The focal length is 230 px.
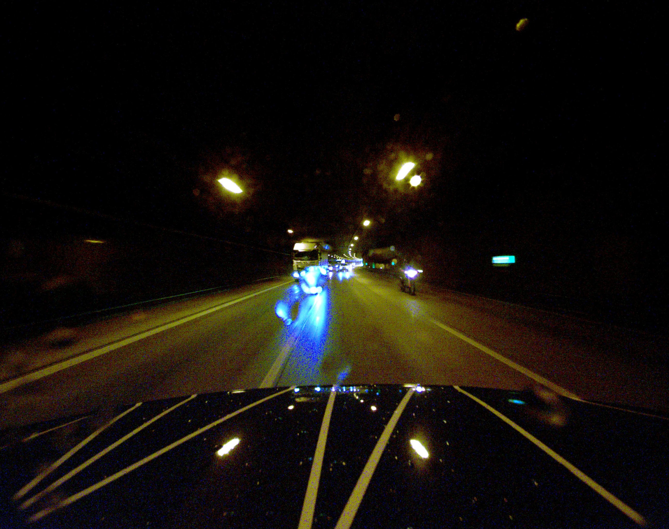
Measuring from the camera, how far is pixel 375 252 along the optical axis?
48.2 meters

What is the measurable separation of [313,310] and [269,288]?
10319 millimetres

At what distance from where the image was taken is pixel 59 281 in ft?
23.5

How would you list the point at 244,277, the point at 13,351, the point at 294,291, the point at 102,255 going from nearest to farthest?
the point at 13,351, the point at 102,255, the point at 294,291, the point at 244,277

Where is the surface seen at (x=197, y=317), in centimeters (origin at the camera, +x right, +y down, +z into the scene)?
(-482, 173, 817)

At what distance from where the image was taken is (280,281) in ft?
83.1

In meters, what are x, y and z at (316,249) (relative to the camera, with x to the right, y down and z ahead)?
(-1.87, -1.66, 22.51)

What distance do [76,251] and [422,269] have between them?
2093 centimetres

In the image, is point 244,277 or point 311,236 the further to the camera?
point 311,236

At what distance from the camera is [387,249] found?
115ft

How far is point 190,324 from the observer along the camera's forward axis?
7.18 meters

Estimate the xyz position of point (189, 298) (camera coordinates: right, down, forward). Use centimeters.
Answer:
(-760, 164, 1216)

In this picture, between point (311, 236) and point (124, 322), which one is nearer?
point (124, 322)

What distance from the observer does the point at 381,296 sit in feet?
38.0

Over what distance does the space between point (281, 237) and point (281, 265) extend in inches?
404

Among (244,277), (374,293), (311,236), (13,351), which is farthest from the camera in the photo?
(311,236)

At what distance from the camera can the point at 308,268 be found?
22328mm

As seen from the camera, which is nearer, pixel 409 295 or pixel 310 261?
pixel 409 295

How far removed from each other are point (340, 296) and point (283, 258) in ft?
86.9

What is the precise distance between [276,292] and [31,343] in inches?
391

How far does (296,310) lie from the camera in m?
8.93

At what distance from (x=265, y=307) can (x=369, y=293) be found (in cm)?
576

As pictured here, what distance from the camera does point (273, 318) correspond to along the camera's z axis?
756 cm
